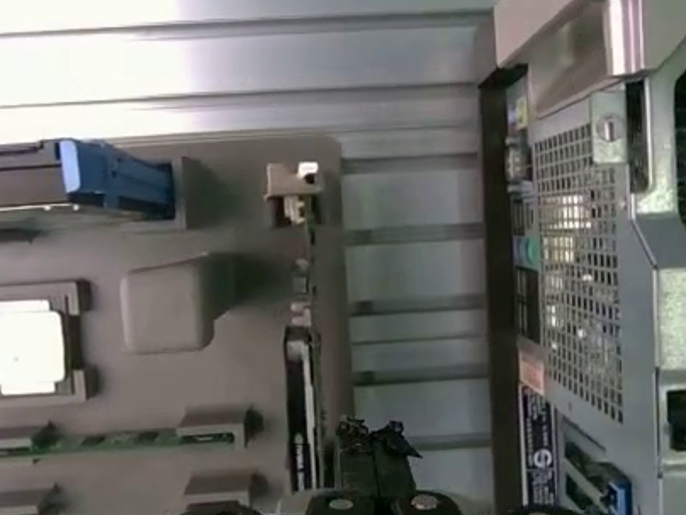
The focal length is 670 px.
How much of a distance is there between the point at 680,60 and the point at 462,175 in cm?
16.1

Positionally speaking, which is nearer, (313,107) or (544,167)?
(544,167)

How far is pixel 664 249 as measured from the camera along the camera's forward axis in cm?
21.6

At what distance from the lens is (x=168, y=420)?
14.57 inches

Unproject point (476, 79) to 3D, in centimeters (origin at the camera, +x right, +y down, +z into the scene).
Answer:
(7.4, -10.0, 37.2)

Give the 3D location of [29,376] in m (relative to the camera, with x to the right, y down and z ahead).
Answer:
(-0.166, 0.063, 0.352)

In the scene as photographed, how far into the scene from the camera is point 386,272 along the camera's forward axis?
0.378 metres

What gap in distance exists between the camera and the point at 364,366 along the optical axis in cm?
38.1

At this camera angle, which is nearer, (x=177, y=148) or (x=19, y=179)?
(x=19, y=179)

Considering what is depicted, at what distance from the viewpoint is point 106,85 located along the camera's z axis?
369 millimetres

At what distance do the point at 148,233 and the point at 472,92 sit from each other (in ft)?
0.636

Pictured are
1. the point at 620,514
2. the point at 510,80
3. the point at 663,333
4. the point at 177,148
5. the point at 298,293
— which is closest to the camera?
the point at 663,333

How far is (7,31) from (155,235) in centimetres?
14.2

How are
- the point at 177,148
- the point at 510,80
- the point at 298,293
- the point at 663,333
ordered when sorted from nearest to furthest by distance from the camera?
the point at 663,333, the point at 298,293, the point at 510,80, the point at 177,148

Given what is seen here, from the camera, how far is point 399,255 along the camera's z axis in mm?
377

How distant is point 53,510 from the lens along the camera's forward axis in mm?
365

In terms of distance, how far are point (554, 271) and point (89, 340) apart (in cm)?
24.7

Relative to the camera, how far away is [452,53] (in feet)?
1.217

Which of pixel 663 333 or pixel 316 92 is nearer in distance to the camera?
pixel 663 333

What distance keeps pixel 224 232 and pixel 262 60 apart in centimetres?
9.8

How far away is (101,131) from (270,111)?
9.5 cm

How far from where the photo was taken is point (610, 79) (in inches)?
8.85

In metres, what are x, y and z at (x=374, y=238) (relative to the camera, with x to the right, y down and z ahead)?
(0.018, -0.011, 0.377)
